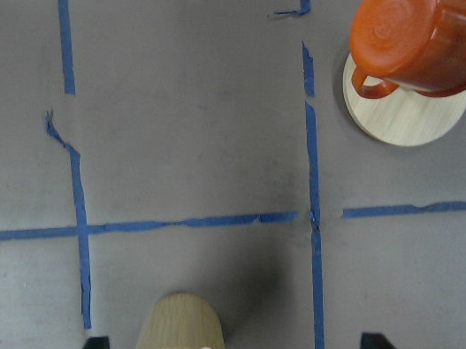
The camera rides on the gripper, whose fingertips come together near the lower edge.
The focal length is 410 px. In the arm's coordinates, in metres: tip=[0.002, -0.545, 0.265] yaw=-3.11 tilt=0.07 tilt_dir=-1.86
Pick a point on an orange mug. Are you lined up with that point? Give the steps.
Orange mug: pixel (417, 37)
Where the gripper would land: (210, 246)
Gap right in the picture ≈ 0.124 m
Gap up in the picture ≈ 0.151 m
Picture right, in the arm's axes = (cos(yaw), sin(yaw)) = (cos(-3.11), sin(-3.11)) = (-1.000, -0.032)
Picture up, in the arm's axes = (-sin(yaw), cos(yaw)) = (0.032, -1.000)
Move = gap right * picture right + gap up * picture up = 0.124 * (-1.000, -0.032) + 0.151 * (0.032, -1.000) = (-0.119, -0.155) m
Goal = tip + move = (0.002, -0.545) + (-0.119, -0.155) = (-0.117, -0.700) m
Length of the move = sqrt((-0.119)^2 + (-0.155)^2) = 0.195 m
Lined up (within 0.02 m)? 0.195 >= 0.02, so no
